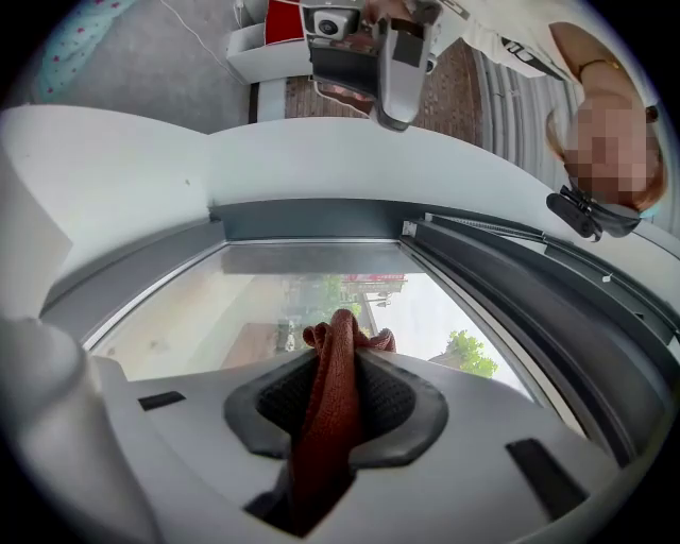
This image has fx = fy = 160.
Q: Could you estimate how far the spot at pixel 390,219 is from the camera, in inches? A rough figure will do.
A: 18
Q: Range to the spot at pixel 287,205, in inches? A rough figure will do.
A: 17
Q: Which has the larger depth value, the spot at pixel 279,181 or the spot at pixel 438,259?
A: spot at pixel 279,181
